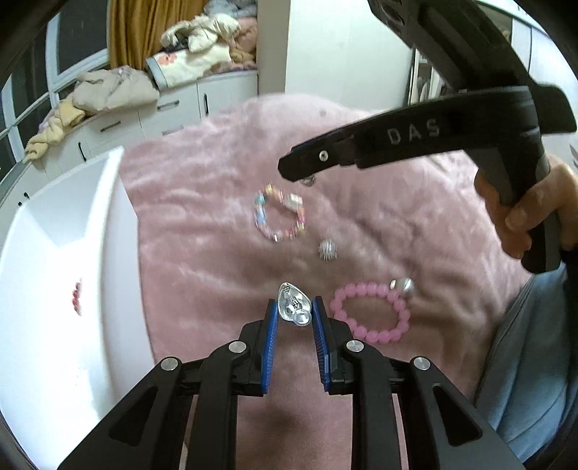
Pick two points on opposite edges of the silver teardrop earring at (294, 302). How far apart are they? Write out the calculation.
True size ≈ 2.2 cm
Opposite edges: (294, 285), (294, 323)
Size in pixels = 323 − 285 = 38 px
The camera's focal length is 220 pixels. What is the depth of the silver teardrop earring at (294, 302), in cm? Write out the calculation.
Depth = focal length × true size ÷ size in pixels = 220 × 2.2 ÷ 38 = 12.7 cm
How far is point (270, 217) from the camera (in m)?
0.259
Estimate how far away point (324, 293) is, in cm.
20.8
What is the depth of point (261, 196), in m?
0.276
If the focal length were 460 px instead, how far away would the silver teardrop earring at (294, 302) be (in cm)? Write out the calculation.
Depth = focal length × true size ÷ size in pixels = 460 × 2.2 ÷ 38 = 26.6 cm
